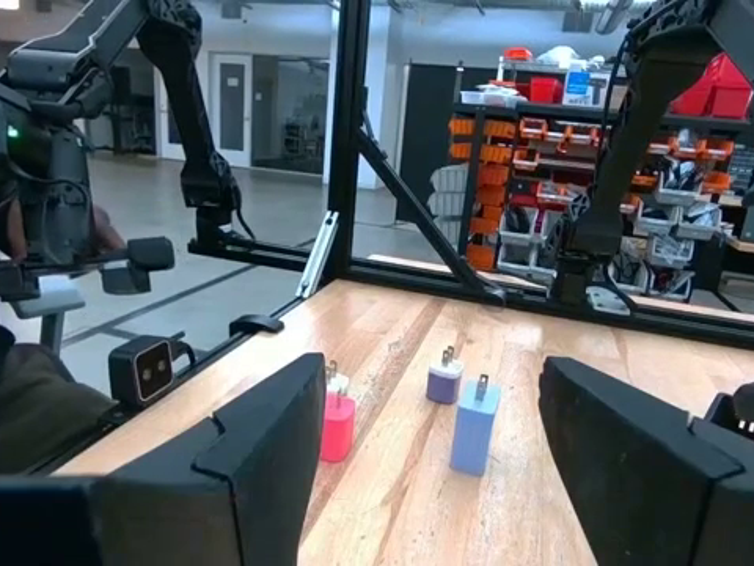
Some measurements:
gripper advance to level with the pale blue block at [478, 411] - 222 mm.
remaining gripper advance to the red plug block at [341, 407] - 237 mm.
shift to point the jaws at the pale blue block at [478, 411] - 61 mm right; 162 mm down.
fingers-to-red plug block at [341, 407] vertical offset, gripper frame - 170 mm down.
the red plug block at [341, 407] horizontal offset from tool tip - 40 mm left.
